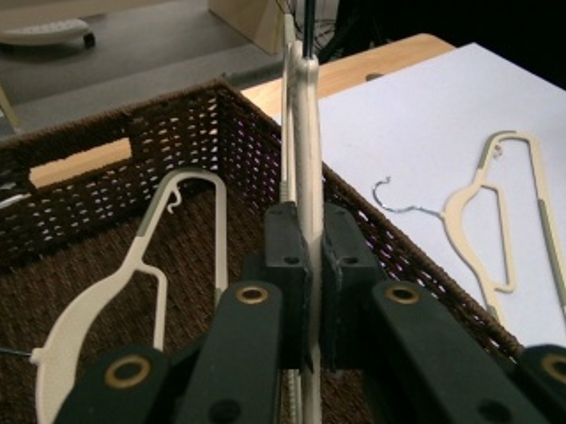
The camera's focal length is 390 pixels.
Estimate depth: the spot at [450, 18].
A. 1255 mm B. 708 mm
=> A. 1255 mm
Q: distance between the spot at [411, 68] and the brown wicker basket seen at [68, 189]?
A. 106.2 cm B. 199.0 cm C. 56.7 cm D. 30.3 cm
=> C. 56.7 cm
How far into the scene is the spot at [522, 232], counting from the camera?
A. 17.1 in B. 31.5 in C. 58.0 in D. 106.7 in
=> A. 17.1 in
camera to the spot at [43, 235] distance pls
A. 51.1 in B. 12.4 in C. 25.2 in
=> B. 12.4 in
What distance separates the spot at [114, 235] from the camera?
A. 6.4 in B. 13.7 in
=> B. 13.7 in
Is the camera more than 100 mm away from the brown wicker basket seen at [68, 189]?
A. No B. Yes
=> B. Yes
